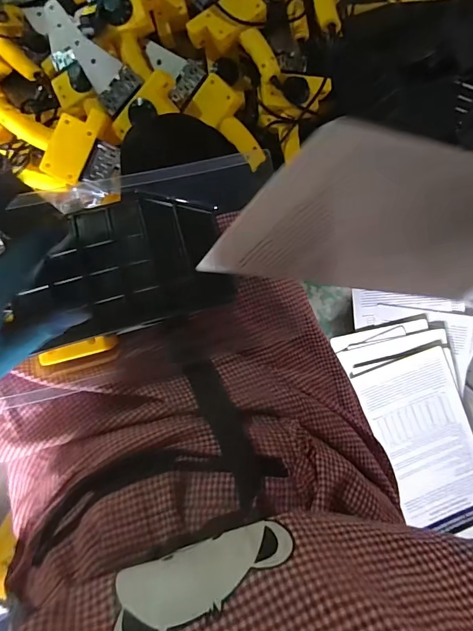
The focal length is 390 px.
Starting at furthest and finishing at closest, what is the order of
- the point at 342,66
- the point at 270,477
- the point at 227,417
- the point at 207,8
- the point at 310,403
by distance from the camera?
the point at 342,66
the point at 207,8
the point at 310,403
the point at 227,417
the point at 270,477

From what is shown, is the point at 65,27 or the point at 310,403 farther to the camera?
the point at 65,27

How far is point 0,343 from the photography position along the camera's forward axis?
29.0 cm

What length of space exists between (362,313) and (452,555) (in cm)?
53.9

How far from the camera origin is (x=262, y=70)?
2.018ft

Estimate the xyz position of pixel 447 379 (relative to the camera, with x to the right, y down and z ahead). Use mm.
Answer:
(390, 114, 728)

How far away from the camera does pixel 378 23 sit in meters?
0.674

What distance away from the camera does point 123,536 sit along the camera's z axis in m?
0.295

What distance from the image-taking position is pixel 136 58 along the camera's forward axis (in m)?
0.629

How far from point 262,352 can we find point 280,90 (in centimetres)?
49.2

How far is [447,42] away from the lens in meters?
0.660

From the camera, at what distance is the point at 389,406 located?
2.425 feet

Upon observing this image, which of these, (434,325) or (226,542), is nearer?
(226,542)

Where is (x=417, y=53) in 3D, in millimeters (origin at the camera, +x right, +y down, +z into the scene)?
(342, -494, 675)

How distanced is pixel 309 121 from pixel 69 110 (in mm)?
419

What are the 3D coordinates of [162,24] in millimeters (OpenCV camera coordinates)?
(-129, -508, 635)

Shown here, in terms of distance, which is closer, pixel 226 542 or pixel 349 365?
pixel 226 542

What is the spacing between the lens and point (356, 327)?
742mm

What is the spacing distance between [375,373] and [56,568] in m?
0.583

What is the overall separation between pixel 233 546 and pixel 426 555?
10.7 cm

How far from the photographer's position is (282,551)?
22.2 centimetres

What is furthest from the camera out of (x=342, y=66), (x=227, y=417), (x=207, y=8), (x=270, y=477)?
(x=342, y=66)

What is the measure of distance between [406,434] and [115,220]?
65.6cm
